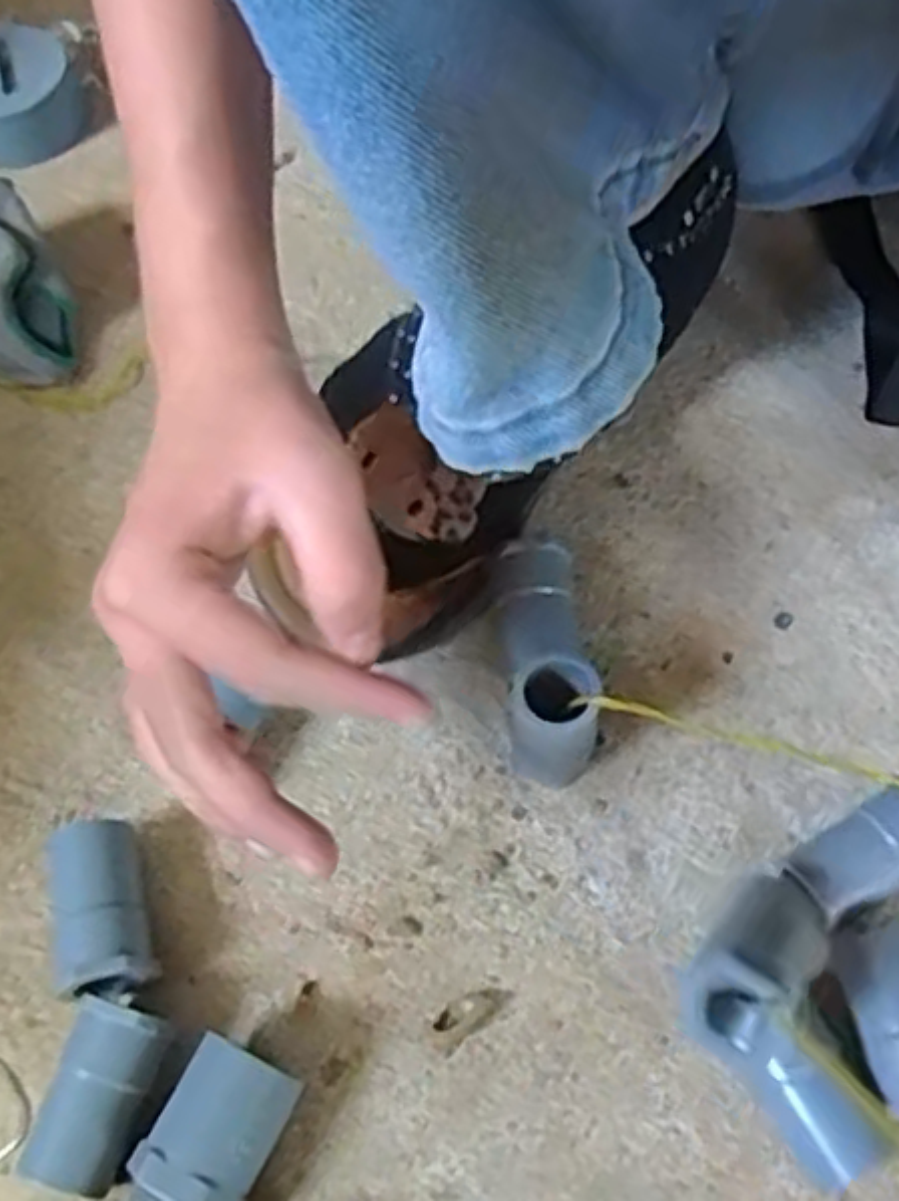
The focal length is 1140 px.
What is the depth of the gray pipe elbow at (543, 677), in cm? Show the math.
Opposite edges: (538, 536), (563, 786)
Actual size: about 8.8 cm
Size in pixels = sqrt((563 - 538)^2 + (786 - 536)^2) = 251 px
Depth = focal length * actual size / size in pixels = 1140 * 8.8 / 251 = 40.0 cm
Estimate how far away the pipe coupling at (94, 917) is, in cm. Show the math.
Opposite edges: (84, 818), (107, 988)
Actual size: about 5.6 cm
Size in pixels = sqrt((107 - 84)^2 + (988 - 818)^2) = 172 px
Depth = focal length * actual size / size in pixels = 1140 * 5.6 / 172 = 37.1 cm
